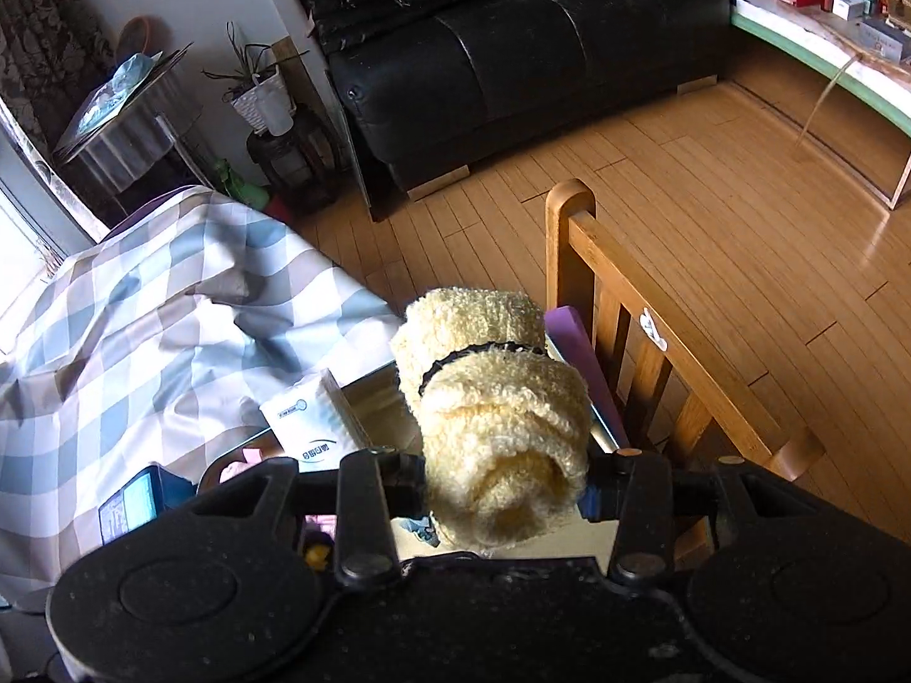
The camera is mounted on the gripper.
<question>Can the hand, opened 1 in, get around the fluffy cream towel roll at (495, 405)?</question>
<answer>No.</answer>
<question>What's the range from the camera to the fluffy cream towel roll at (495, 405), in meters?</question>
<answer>0.105 m.</answer>
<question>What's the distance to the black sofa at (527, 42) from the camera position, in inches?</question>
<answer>34.2 in.</answer>
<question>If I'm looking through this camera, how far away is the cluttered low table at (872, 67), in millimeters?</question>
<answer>667 mm.</answer>
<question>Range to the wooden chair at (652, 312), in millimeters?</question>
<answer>259 mm.</answer>
